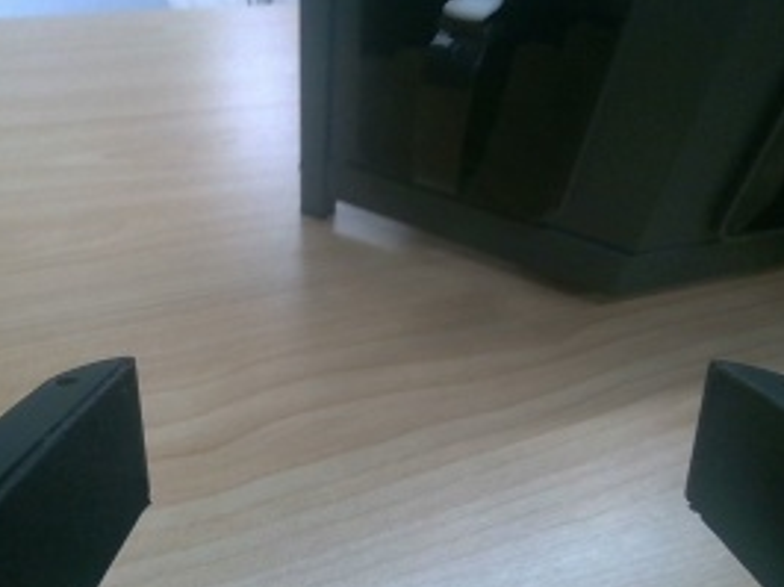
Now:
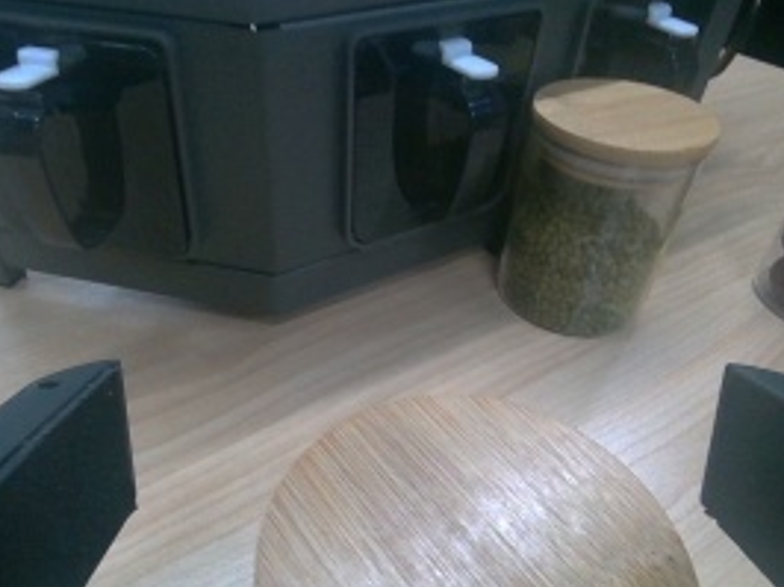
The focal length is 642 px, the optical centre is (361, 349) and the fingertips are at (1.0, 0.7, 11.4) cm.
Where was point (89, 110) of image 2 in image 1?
[501, 48]
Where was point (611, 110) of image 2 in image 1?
out of view
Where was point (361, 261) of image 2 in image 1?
[714, 253]
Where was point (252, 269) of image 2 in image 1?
[607, 244]
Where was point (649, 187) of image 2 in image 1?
out of view
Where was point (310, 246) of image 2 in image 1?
[678, 229]
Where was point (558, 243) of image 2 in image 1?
out of view
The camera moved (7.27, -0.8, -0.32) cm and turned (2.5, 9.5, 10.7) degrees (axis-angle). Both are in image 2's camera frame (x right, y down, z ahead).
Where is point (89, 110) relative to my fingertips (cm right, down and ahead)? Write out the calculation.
Same point in image 1: (501, 48)
Lens distortion: small
With the camera's turn undone = (501, 48) rotated by (-2.5, -9.5, -10.7) degrees = (338, 75)
Disparity in x = 338 - 89 = 249 px
Pixels from centre = 338 - 361 = -23 px
Depth = (focal length * move right - pixels from centre * move ahead) / disparity = (642 * 7.27 - (-23) * (-0.32)) / 249 = (4667.34 - 7.36) / 249 = 4659.98 / 249 = 18.7 cm
Right of the camera = (x - centre x) * depth / focal length = (89 - 361) * 18.7 / 642 = -7.9 cm
Down from the camera = (y - centre y) * depth / focal length = (110 - 349) * 18.7 / 642 = -7.0 cm
From the fingertips = (right, down, depth) - fingertips = (-7.9, -7.0, 18.7) - (1.0, 0.7, 11.4) = (-8.9, -7.7, 7.3) cm
If I closed now, would that point be between the fingertips? no
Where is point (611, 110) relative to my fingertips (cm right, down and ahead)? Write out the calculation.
Same point in image 1: out of view, so can't triangulate
Estimated depth: about 20.6 cm
Right of the camera = (x - centre x) * depth / focal length = (611 - 361) * 20.6 / 642 = 8.0 cm
Down from the camera = (y - centre y) * depth / focal length = (110 - 349) * 20.6 / 642 = -7.7 cm
From the fingertips = (right, down, depth) - fingertips = (8.0, -7.7, 20.6) - (1.0, 0.7, 11.4) = (7.0, -8.4, 9.2) cm
If I closed now, would that point be between the fingertips? no
